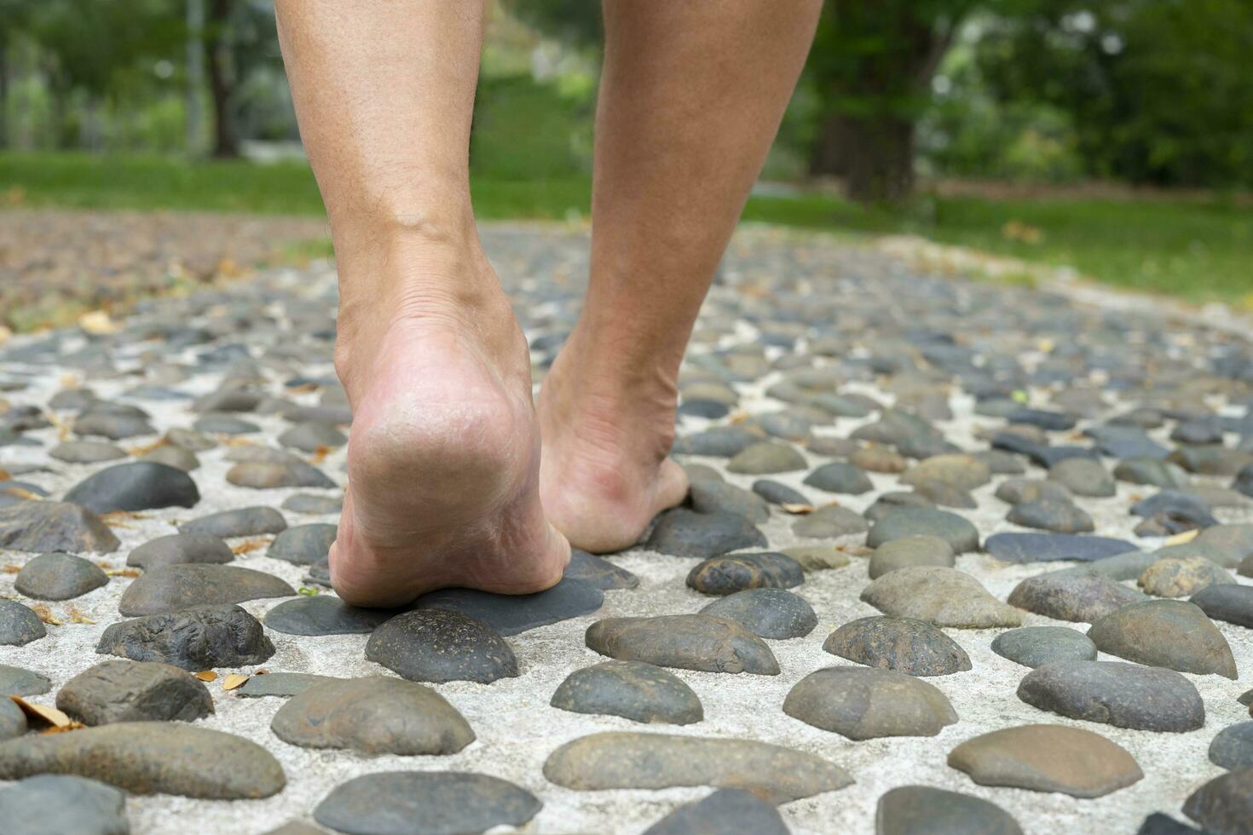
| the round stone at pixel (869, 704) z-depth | 71.5 cm |
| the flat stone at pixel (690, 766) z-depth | 66.3 cm |
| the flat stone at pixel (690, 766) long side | 10.3 cm |
